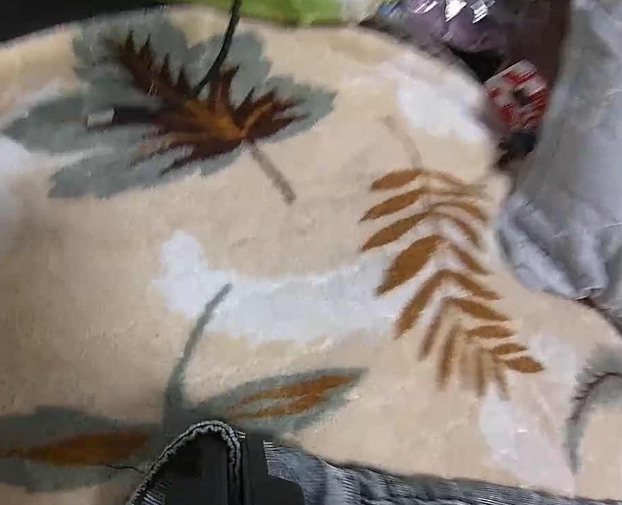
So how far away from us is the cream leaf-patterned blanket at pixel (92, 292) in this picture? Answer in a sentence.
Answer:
It's 5.7 in away.
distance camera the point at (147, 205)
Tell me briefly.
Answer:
Roughly 6.8 in.
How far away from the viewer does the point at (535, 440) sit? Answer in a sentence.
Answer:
Its depth is about 8.5 in.
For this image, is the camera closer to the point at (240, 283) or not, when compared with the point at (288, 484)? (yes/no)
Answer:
No.
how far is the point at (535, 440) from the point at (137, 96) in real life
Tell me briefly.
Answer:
Best guess: 11.6 in.
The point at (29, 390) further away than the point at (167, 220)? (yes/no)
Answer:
No.
